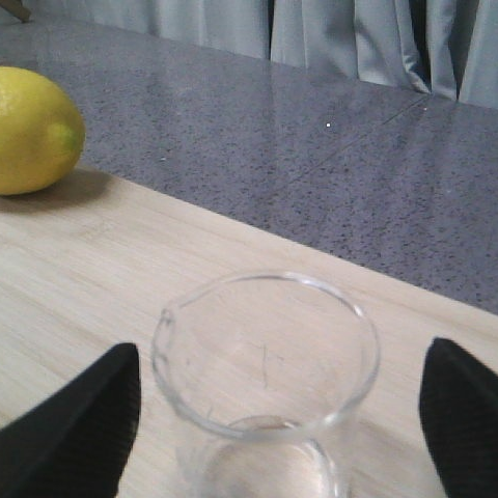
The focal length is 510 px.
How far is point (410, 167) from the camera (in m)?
0.369
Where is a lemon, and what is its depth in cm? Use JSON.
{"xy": [19, 129], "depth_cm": 24.1}
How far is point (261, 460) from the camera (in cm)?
15.2
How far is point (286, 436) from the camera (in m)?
0.098
